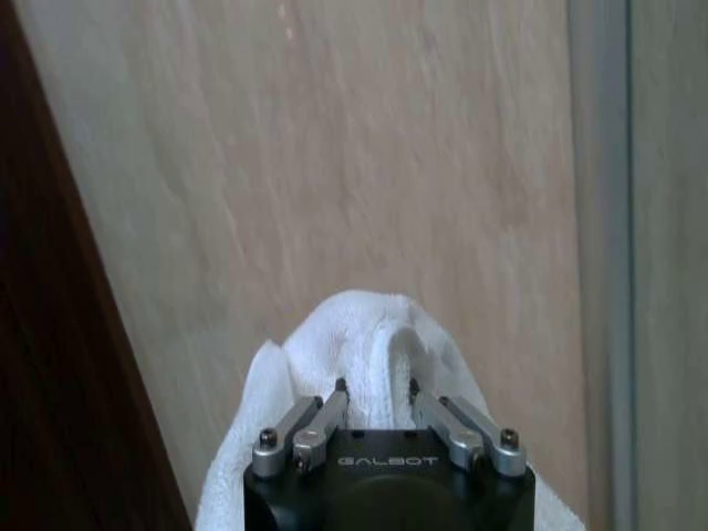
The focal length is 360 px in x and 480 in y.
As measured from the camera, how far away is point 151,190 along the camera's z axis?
360 mm

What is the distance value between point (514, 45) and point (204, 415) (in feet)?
1.494

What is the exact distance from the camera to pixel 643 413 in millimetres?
443

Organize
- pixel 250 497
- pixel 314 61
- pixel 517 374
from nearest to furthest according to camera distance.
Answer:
pixel 250 497
pixel 314 61
pixel 517 374

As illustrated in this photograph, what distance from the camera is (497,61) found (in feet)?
1.206

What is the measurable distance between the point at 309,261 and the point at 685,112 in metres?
0.434

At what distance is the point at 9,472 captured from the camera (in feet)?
1.675

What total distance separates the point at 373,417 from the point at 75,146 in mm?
365

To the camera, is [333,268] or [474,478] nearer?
[474,478]

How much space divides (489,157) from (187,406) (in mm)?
397

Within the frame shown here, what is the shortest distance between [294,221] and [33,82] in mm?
251

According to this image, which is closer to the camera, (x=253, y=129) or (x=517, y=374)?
(x=253, y=129)

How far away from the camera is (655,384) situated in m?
0.438

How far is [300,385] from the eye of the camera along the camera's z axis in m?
0.193

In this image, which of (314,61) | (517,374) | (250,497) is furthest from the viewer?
(517,374)

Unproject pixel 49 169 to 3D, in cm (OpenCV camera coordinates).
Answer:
(-28.6, -7.1, 32.6)

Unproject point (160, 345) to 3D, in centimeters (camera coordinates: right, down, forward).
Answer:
(-21.8, 6.1, 39.0)

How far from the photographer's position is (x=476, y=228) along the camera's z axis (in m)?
0.398

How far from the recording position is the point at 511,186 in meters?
0.393

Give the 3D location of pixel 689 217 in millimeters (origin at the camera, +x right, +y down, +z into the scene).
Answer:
(387, -48, 416)

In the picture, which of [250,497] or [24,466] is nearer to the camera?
[250,497]

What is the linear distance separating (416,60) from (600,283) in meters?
0.270

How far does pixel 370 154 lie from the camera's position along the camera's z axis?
1.223 ft
